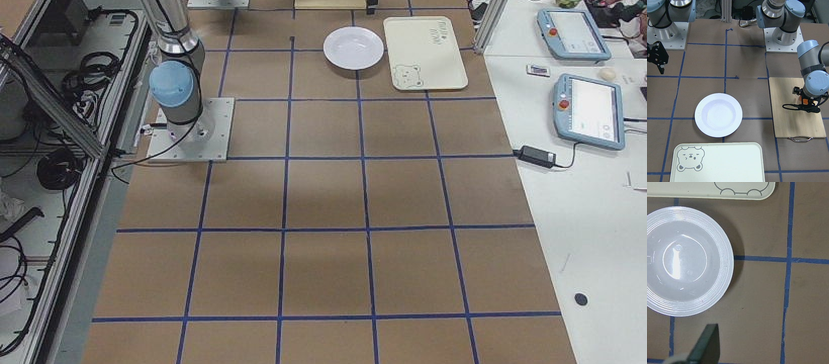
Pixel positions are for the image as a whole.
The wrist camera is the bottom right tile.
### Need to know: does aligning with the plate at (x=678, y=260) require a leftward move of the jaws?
yes

